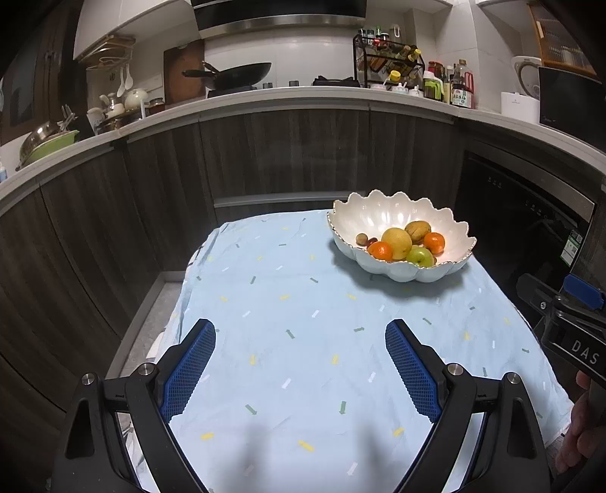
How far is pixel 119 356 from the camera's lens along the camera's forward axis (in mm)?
646

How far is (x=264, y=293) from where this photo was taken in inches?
13.85

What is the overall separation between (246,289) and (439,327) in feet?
0.973

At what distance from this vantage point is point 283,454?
16.3 cm

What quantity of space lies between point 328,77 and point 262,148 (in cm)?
72.3

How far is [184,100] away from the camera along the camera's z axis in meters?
0.983

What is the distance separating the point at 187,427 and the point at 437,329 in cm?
33.5

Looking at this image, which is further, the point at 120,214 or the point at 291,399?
the point at 120,214

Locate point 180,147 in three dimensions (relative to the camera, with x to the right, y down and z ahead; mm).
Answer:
(-439, -406, 701)

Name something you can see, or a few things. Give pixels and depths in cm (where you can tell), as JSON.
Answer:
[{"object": "bottle rack", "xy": [390, 60]}, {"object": "green apple", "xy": [420, 257], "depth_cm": 33.6}, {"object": "light blue cloth", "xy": [303, 303], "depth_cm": 33.5}, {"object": "white counter", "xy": [265, 100], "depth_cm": 62.7}, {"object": "white scalloped bowl", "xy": [386, 216], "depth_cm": 50.3}, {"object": "table", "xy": [252, 316], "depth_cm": 31.4}]

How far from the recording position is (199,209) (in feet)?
2.800

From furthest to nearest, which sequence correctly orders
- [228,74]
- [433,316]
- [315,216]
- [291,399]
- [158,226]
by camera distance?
1. [158,226]
2. [228,74]
3. [315,216]
4. [433,316]
5. [291,399]

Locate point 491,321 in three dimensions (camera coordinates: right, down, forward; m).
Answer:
(0.296, 0.097, 0.262)

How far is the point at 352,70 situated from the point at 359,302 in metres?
1.282

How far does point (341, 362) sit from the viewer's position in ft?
0.828

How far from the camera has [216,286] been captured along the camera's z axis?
36.1 centimetres

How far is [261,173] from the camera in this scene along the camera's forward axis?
0.786 m

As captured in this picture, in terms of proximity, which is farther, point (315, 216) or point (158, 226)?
point (158, 226)
